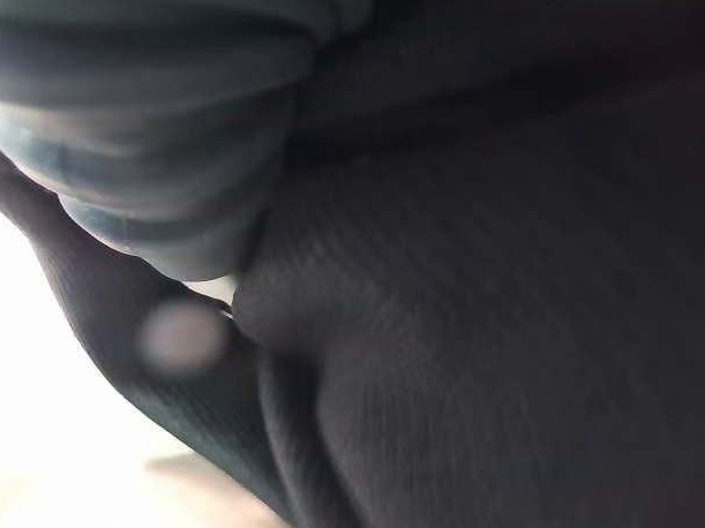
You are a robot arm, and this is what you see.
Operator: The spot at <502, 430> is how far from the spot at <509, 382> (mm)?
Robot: 11mm
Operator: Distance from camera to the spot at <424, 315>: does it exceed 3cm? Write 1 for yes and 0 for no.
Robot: 1
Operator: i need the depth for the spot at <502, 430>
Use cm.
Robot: 7.2cm
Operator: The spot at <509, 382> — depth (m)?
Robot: 0.070m
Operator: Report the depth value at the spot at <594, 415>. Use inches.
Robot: 2.5in
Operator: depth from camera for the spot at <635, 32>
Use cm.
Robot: 5.4cm
